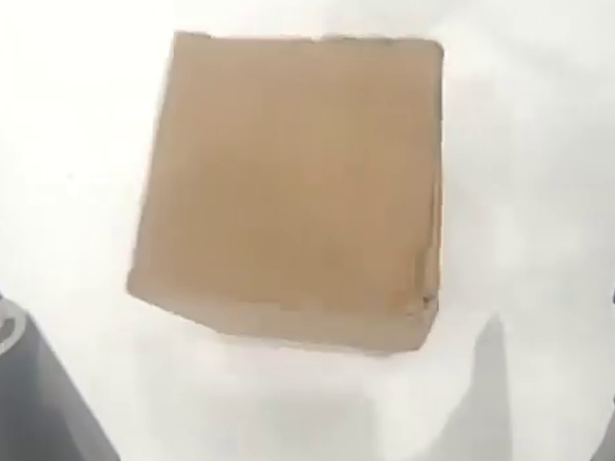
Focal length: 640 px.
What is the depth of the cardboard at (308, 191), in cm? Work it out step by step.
Real size ≈ 8.1 cm
Endpoints: (147, 183), (440, 198)
Size in pixels = √((440 − 147)² + (198 − 183)²) = 293 px
Depth = focal length × real size ÷ size in pixels = 640 × 8.1 ÷ 293 = 17.7 cm
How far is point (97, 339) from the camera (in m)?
0.24
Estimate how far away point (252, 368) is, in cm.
23.4
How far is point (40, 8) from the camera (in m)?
0.31
